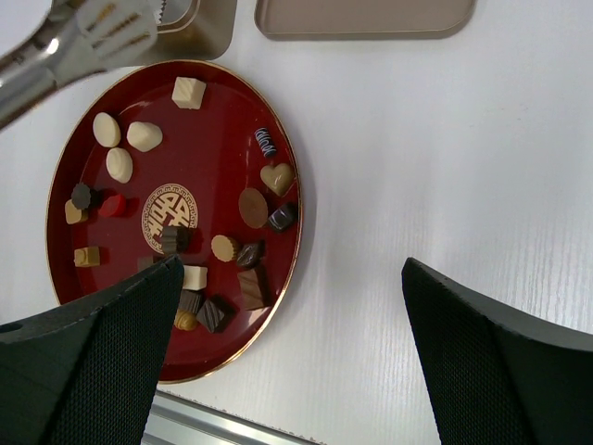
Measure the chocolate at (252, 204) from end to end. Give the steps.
True size ≈ 3.6 cm
Edges: (249, 187), (257, 228)
Size in the image = √((257 − 249)² + (228 − 187)²) = 42 px
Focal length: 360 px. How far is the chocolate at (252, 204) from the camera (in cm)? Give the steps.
Distance from the camera = focal length × true size ÷ size in the image = 360 × 3.6 ÷ 42 = 30.9 cm
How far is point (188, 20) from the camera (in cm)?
30.5
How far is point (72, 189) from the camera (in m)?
0.407
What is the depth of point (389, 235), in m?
0.280
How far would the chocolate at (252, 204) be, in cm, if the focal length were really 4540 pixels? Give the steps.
Distance from the camera = focal length × true size ÷ size in the image = 4540 × 3.6 ÷ 42 = 389.1 cm
